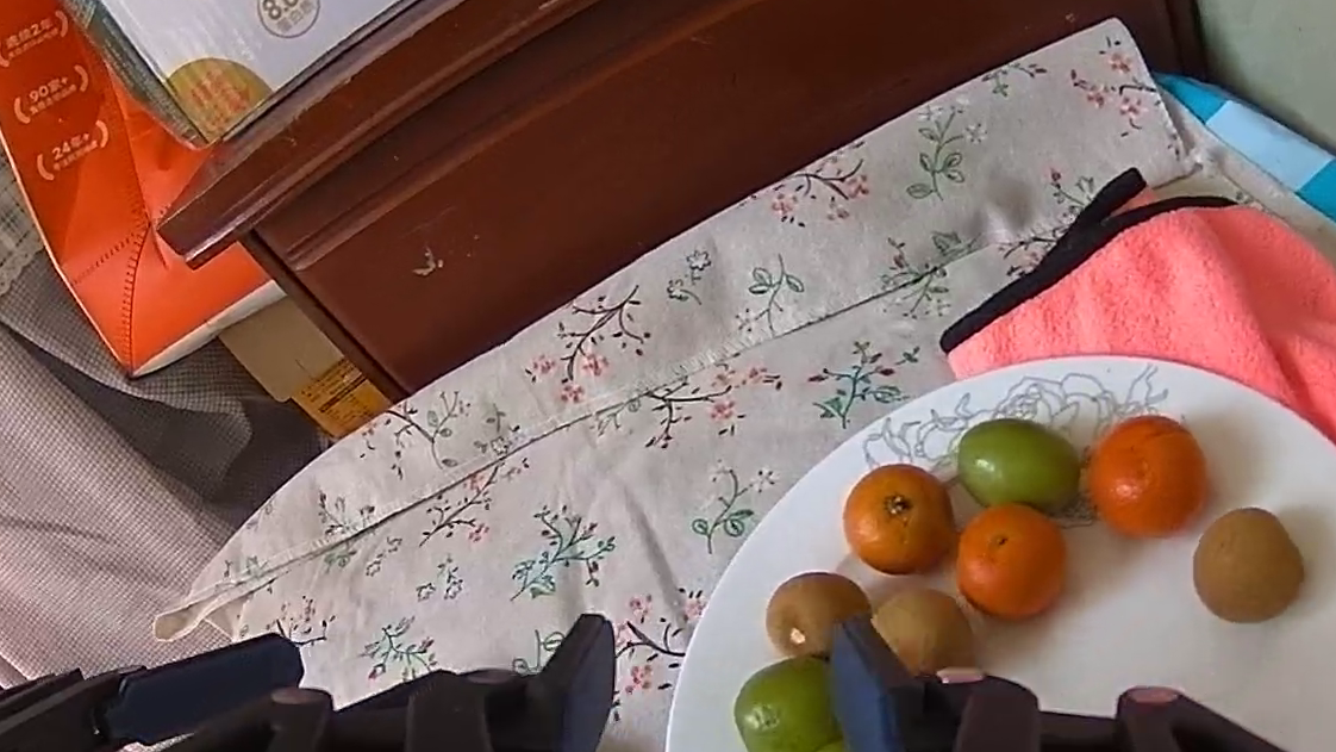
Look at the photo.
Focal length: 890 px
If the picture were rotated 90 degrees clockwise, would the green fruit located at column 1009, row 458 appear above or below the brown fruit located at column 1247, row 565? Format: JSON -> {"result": "above"}
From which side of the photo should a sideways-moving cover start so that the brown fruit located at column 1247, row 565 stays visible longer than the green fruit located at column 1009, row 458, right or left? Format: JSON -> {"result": "left"}
